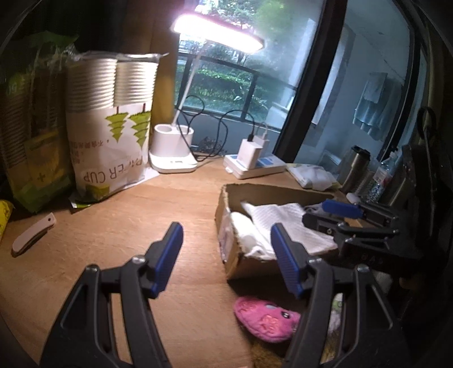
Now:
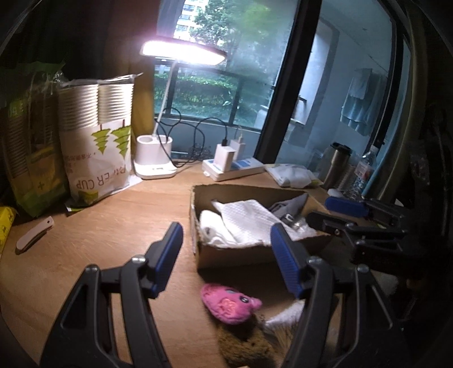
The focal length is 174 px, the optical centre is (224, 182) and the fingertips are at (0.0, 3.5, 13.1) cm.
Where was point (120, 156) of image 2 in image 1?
[137, 145]
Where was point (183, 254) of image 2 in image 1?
[210, 261]
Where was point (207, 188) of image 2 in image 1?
[239, 187]
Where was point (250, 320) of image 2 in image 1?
[291, 336]
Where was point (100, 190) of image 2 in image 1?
[111, 184]
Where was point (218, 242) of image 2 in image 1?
[259, 252]
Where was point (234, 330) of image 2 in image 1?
[274, 348]
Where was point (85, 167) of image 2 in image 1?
[95, 156]
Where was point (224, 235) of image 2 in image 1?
[264, 244]
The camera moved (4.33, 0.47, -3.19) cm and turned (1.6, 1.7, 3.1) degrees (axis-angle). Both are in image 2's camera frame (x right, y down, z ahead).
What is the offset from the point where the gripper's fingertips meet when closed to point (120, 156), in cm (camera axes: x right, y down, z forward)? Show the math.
Match in image 1: (137, 145)
Lens distortion: too large to triangulate
Depth by eye ≈ 27.3 cm
Right of the camera ≈ -19.1 cm
Down from the camera ≈ -4.8 cm
From the fingertips = (right, down, depth) − fingertips = (-19.1, -4.8, 27.3) − (0.0, 3.5, 13.1) = (-19.1, -8.3, 14.2) cm
Between the fingers? no
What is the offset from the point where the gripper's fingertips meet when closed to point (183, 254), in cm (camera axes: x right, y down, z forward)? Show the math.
Match in image 1: (210, 261)
Lens distortion: too large to triangulate
Depth by eye ≈ 24.1 cm
Right of the camera ≈ -6.2 cm
Down from the camera ≈ 10.7 cm
From the fingertips = (right, down, depth) − fingertips = (-6.2, 10.7, 24.1) − (0.0, 3.5, 13.1) = (-6.2, 7.2, 11.0) cm
Between the fingers? no
